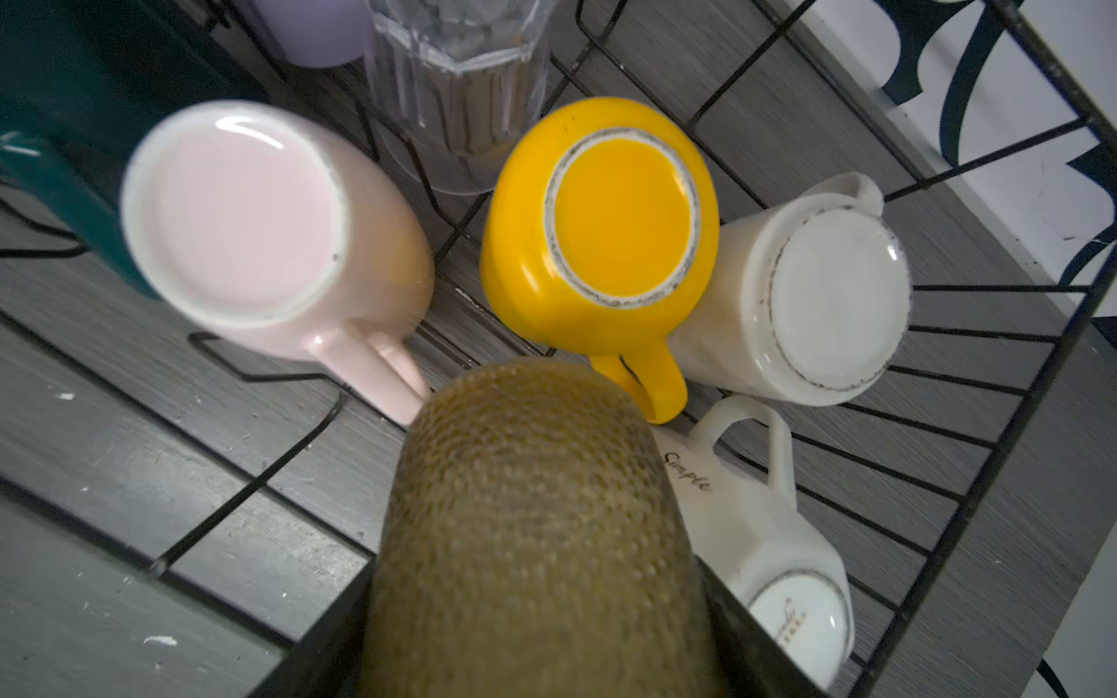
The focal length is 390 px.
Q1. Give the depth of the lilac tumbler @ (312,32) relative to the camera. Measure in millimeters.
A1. It's 168 millimeters away.

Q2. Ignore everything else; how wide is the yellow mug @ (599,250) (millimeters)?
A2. The yellow mug @ (599,250): about 77 millimeters.

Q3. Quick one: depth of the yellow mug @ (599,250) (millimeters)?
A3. Its depth is about 121 millimeters.

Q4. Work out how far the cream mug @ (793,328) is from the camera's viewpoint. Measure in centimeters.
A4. Around 15 centimeters.

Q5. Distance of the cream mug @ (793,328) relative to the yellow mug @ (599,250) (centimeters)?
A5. I'd say 9 centimeters.

